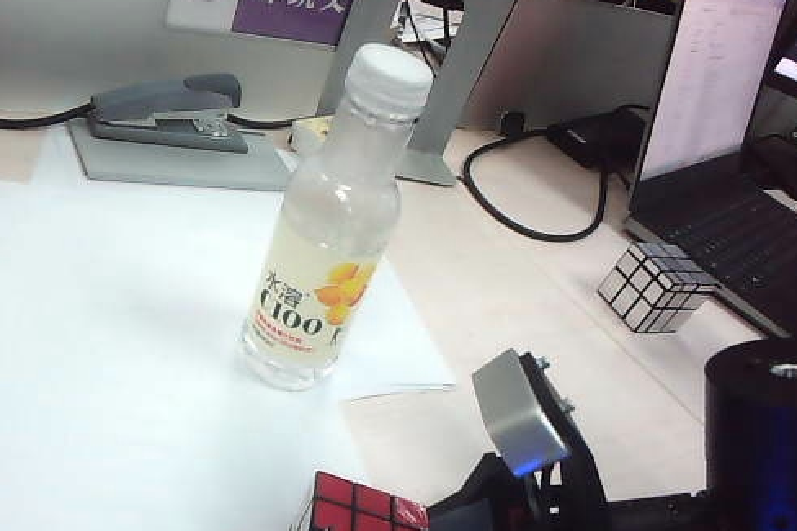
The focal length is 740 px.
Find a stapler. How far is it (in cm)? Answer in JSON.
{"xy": [167, 105], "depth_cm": 60.9}
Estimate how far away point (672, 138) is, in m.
0.811
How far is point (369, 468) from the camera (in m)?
0.438
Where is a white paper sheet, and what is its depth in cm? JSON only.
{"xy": [103, 374], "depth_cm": 42.4}
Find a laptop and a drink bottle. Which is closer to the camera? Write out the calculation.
Laptop: pixel (739, 146), depth ≈ 98.3 cm
Drink bottle: pixel (325, 260), depth ≈ 39.9 cm
Comparison: 39.9 < 98.3
Closer: drink bottle
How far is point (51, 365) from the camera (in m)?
0.417
